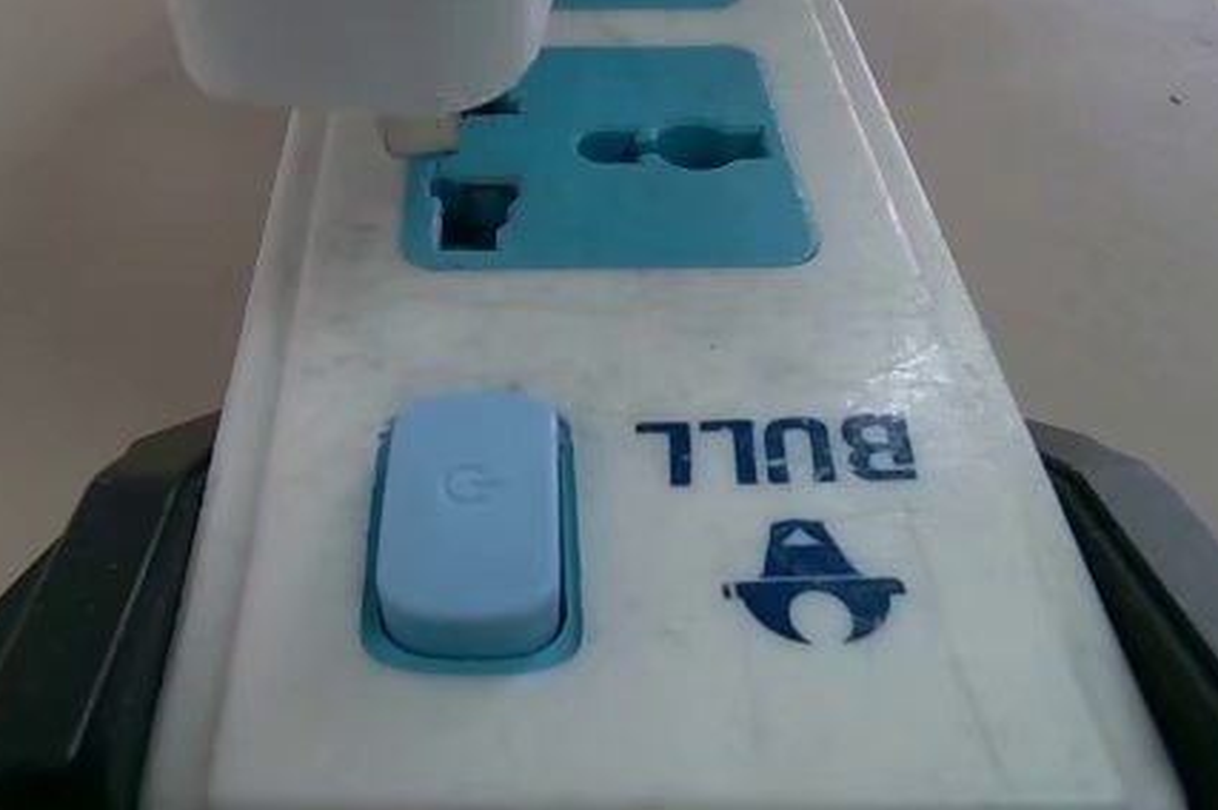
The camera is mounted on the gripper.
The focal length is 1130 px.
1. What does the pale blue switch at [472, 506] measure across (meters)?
0.011 meters
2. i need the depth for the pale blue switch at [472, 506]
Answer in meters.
0.066 meters
